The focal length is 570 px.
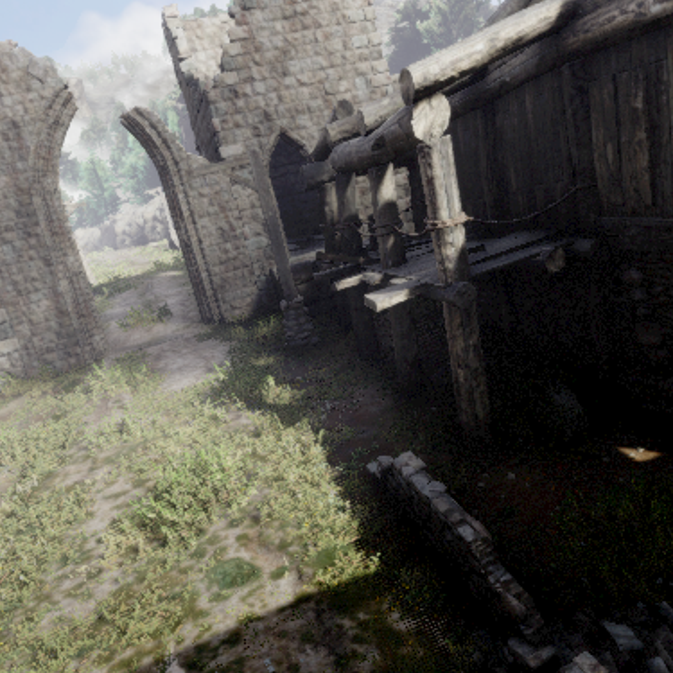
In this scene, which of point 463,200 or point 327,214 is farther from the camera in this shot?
point 327,214

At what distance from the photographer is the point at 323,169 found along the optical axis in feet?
43.3

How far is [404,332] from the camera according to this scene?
986 cm

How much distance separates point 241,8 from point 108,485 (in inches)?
574

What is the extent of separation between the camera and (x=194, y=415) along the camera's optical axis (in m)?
11.2

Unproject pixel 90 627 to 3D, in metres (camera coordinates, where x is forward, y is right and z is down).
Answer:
(6.24, -2.61, 3.06)

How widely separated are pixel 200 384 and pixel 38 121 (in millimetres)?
9301

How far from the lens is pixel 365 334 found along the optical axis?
12.2 m

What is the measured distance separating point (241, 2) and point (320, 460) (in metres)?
14.8

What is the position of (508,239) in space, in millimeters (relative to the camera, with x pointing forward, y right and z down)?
(8724, 2627, -1500)

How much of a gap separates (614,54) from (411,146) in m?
2.55

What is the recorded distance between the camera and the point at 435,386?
10.3 m

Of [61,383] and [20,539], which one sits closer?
[20,539]

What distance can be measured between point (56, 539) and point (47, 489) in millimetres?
2083

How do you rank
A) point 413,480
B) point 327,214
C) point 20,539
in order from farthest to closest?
point 327,214 > point 20,539 > point 413,480

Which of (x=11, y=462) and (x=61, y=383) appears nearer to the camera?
(x=11, y=462)

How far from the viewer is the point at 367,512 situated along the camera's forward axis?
7.03 m

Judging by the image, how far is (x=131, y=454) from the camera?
1014 cm

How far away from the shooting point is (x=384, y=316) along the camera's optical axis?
15039 millimetres

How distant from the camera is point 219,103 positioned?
56.0ft

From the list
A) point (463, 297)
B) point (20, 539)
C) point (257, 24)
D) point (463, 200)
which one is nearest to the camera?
point (463, 297)

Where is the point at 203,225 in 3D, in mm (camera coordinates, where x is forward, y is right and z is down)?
(17457, -4091, -3463)

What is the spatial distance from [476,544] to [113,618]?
3915 mm
